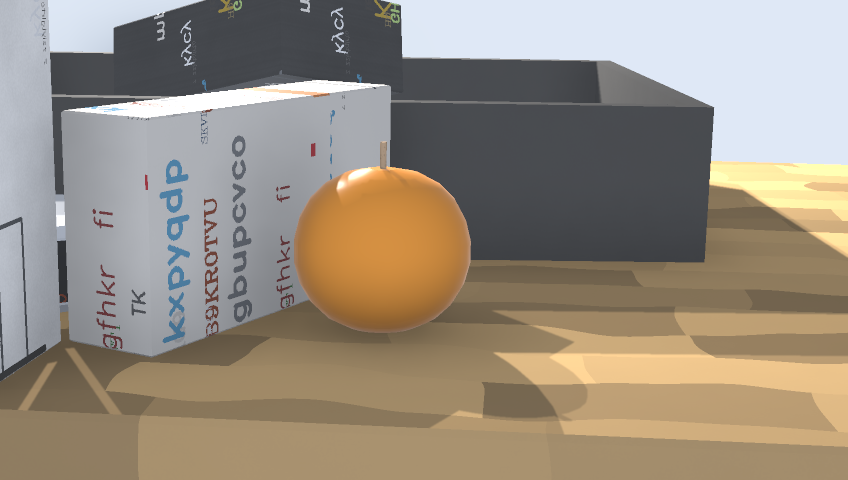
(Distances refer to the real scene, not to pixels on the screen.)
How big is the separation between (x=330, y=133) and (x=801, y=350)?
20.8 cm

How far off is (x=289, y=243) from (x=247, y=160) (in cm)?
4.6

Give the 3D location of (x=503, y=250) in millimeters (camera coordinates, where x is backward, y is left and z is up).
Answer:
(-642, -38, -5)

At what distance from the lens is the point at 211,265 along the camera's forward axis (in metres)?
0.499

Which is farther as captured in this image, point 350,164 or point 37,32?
point 350,164

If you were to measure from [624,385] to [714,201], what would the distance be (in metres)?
0.382

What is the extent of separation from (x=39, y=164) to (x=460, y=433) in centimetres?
17.8

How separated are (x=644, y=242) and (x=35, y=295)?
299 mm

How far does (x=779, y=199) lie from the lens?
0.826 meters

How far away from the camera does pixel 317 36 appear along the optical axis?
2.399ft

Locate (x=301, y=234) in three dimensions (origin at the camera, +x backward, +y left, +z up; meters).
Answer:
(-0.498, 0.046, 0.002)

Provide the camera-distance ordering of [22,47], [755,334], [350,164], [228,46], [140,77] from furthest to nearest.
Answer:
[140,77], [228,46], [350,164], [755,334], [22,47]

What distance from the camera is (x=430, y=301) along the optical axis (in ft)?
1.618

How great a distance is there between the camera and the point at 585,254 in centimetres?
64.3

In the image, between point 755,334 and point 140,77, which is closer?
point 755,334

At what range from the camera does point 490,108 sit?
2.059 feet

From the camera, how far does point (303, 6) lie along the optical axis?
72.5 centimetres

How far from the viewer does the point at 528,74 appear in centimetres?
91.4

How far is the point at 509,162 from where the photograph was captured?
24.93 inches

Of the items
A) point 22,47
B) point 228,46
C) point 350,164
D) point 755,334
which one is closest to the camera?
point 22,47

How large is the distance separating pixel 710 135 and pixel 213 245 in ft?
0.847

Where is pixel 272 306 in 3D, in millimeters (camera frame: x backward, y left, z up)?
(-536, 61, -27)
